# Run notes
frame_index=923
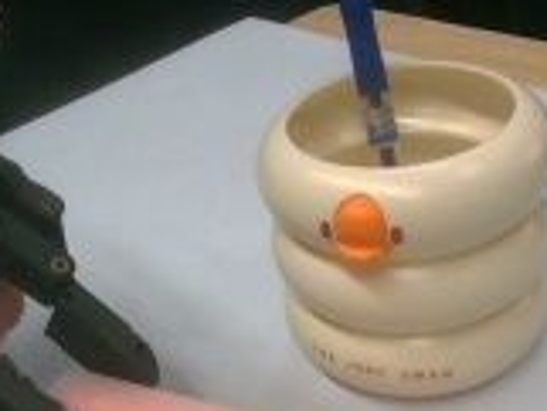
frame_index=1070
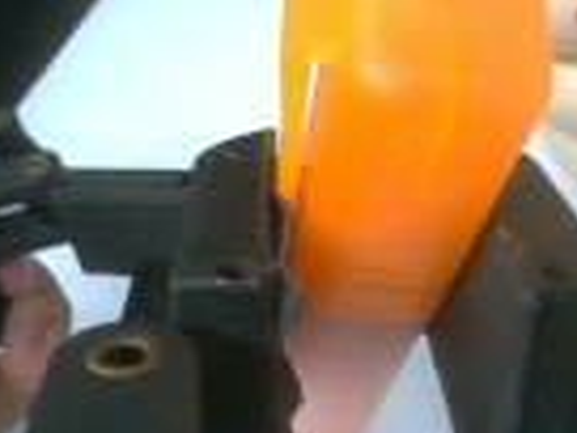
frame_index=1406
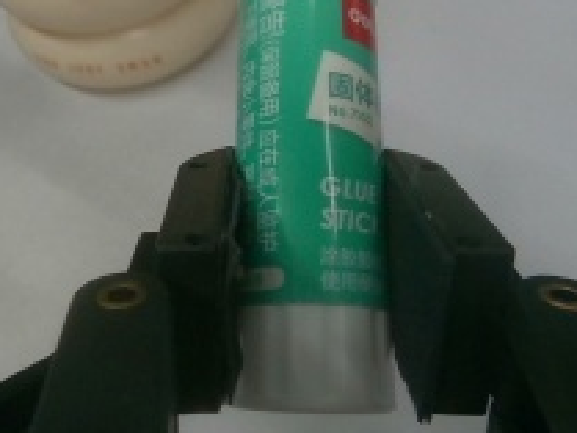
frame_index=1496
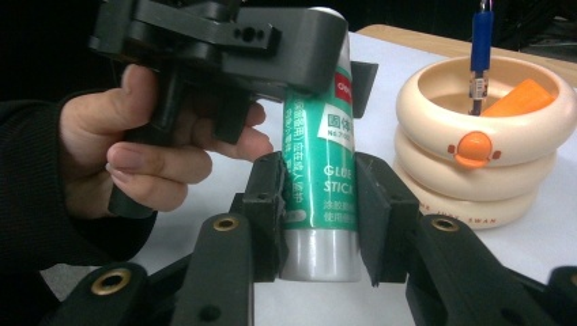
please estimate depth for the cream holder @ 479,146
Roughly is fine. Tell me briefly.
About 163 mm.
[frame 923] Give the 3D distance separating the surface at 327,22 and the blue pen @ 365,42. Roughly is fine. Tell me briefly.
Straight line: 412 mm.
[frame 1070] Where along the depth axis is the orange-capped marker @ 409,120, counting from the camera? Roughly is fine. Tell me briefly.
Roughly 73 mm from the viewpoint.
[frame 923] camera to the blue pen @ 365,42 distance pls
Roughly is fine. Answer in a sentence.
It's roughly 286 mm from the lens.
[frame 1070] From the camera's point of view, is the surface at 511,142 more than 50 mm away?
yep
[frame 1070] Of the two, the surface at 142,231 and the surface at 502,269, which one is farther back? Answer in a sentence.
I think the surface at 142,231.
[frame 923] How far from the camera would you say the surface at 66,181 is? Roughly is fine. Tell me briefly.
Roughly 480 mm from the viewpoint.
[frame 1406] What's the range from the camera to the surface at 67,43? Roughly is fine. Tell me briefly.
Approximately 220 mm.
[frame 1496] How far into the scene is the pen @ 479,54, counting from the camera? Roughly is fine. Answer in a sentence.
It's 206 mm away.
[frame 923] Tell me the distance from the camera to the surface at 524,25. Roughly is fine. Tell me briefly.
Around 1590 mm.
